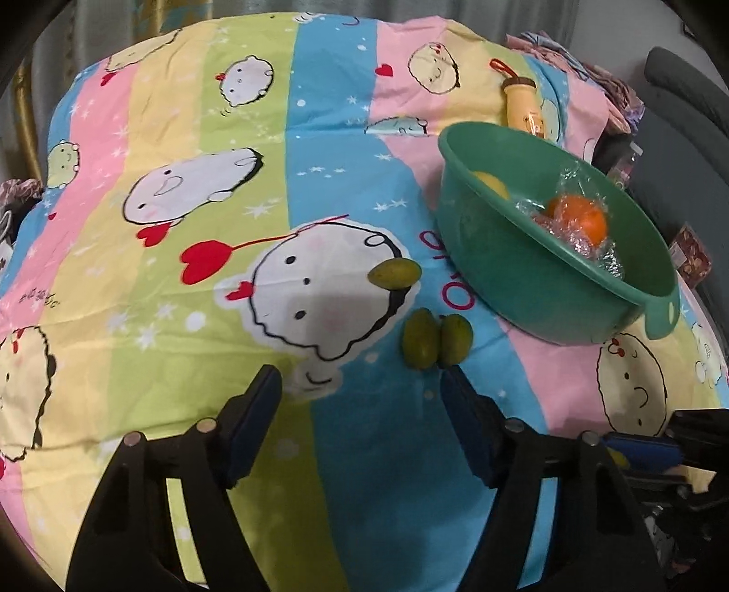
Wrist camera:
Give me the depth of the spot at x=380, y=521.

about 0.089 meters

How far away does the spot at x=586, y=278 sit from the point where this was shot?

about 0.093 meters

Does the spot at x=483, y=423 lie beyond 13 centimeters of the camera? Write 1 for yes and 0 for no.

0

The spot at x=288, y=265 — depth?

about 0.170 meters

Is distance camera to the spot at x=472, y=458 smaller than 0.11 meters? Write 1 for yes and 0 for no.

1

